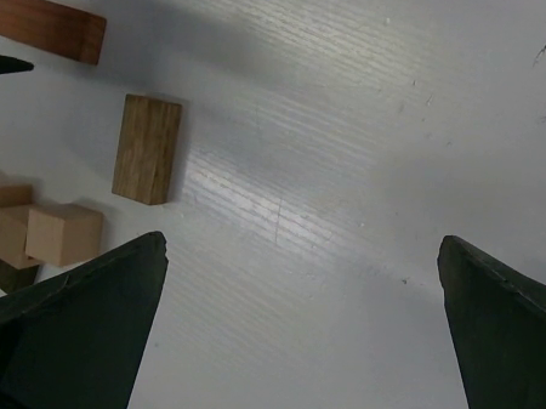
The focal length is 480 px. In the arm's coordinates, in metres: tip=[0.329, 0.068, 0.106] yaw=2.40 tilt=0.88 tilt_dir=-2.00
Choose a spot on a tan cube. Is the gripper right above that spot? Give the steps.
Tan cube: pixel (63, 231)
Spot straight below the gripper: (377, 213)
Error right in the picture ≈ -0.179 m
Error up in the picture ≈ -0.013 m
Picture right, in the arm's axes = (cos(yaw), sin(yaw)) = (cos(2.40), sin(2.40)) = (-0.737, 0.675)
Picture up, in the arm's axes = (-sin(yaw), cos(yaw)) = (-0.675, -0.737)
Move = error right * picture right + error up * picture up = -0.179 * (-0.737, 0.675) + (-0.013) * (-0.675, -0.737) = (0.141, -0.111) m
New position = tip + move = (0.329, 0.068) + (0.141, -0.111) = (0.470, -0.043) m
Distance to move = sqrt(0.141^2 + (-0.111)^2) = 0.179 m
Lined up (within 0.02 m)? 0.179 >= 0.02, so no
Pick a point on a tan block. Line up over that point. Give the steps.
Tan block: pixel (10, 221)
Spot straight below the gripper: (377, 213)
Error right in the picture ≈ -0.222 m
Error up in the picture ≈ -0.009 m
Picture right, in the arm's axes = (cos(yaw), sin(yaw)) = (cos(2.40), sin(2.40)) = (-0.737, 0.675)
Picture up, in the arm's axes = (-sin(yaw), cos(yaw)) = (-0.675, -0.737)
Move = error right * picture right + error up * picture up = -0.222 * (-0.737, 0.675) + (-0.009) * (-0.675, -0.737) = (0.170, -0.143) m
New position = tip + move = (0.329, 0.068) + (0.170, -0.143) = (0.499, -0.075) m
Distance to move = sqrt(0.170^2 + (-0.143)^2) = 0.222 m
Lined up before the move (within 0.02 m)? 0.222 >= 0.02, so no
